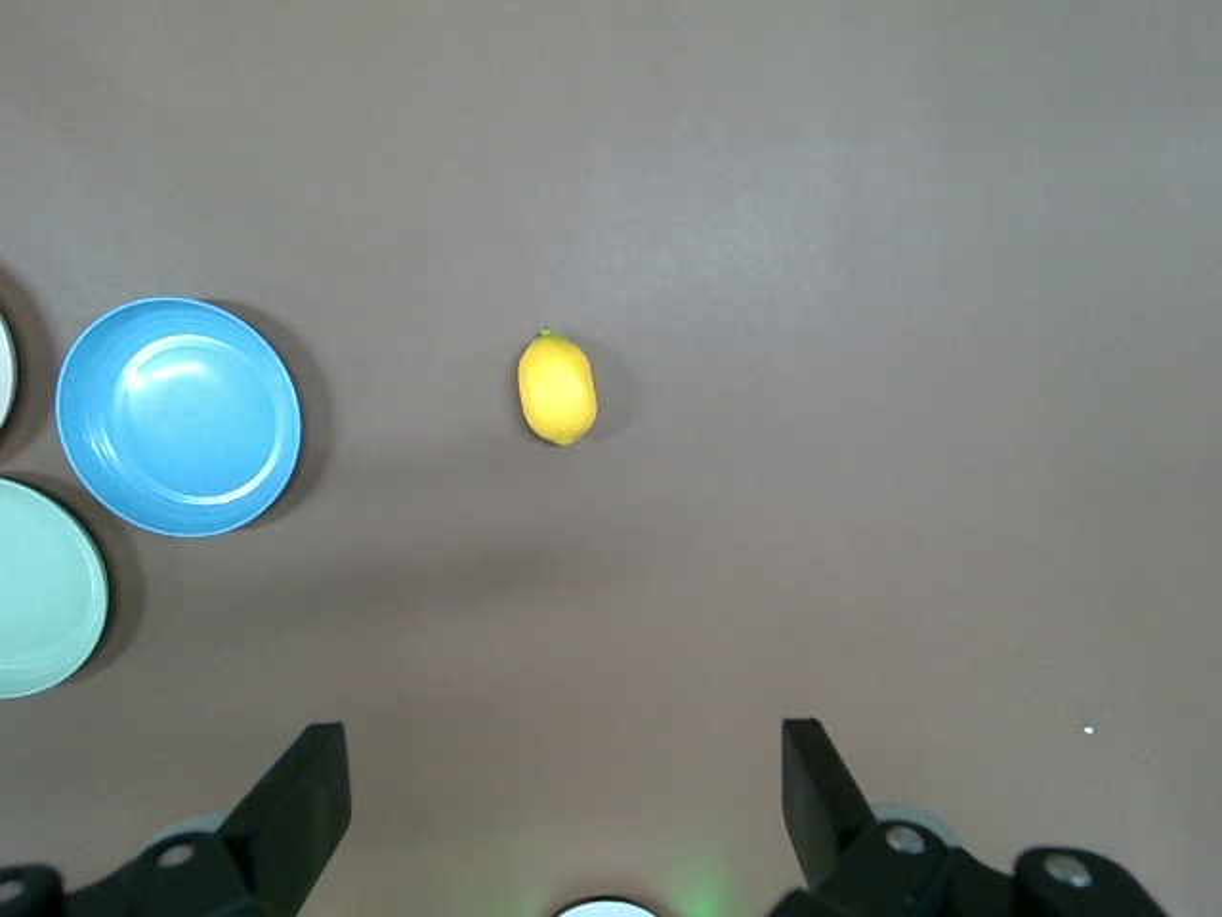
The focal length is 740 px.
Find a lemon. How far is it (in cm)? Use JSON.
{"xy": [556, 388], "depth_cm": 56.7}
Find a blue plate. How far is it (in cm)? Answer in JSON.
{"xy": [178, 415], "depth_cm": 61.7}
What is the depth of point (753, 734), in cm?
68.6
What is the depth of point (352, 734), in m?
0.679
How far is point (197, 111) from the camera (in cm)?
58.5
